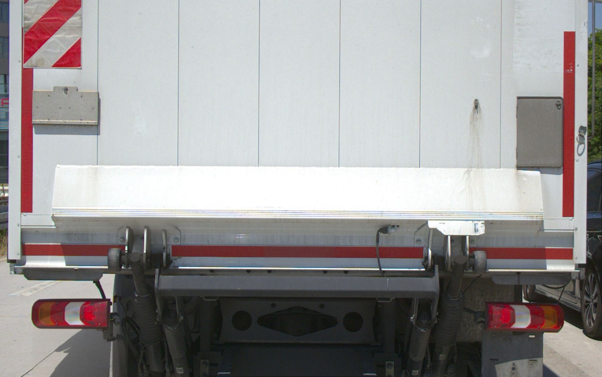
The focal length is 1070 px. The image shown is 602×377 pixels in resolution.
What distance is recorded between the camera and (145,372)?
16.5 ft

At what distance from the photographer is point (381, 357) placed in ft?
17.4

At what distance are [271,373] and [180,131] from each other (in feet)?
4.10

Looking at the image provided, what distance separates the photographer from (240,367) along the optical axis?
516cm

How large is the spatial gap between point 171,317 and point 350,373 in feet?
6.74

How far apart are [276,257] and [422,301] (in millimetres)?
2469

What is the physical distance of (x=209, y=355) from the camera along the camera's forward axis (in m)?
5.10

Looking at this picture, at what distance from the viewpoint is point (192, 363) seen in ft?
17.1

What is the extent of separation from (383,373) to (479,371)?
507 millimetres

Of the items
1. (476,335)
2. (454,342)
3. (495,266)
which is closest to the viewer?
(495,266)

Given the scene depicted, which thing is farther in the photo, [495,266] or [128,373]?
[128,373]

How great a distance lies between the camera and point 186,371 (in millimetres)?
4914

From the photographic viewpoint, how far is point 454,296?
19.1 ft

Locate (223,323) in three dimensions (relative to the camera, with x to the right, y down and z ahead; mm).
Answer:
(-384, 698, 5448)

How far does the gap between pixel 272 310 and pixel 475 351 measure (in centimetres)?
125

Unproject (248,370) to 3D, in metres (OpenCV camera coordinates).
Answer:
(-0.24, 0.89, 5.22)

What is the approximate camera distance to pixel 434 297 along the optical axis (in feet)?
20.5

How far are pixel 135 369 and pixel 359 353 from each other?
3.56 ft

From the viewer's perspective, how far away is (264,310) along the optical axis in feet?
16.8

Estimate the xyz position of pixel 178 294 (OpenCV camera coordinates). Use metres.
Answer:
(-0.78, 0.71, 6.96)

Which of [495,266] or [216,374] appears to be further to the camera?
[216,374]

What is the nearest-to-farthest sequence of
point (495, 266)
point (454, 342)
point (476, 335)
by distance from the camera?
point (495, 266)
point (476, 335)
point (454, 342)

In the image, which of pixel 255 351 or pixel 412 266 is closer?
pixel 412 266
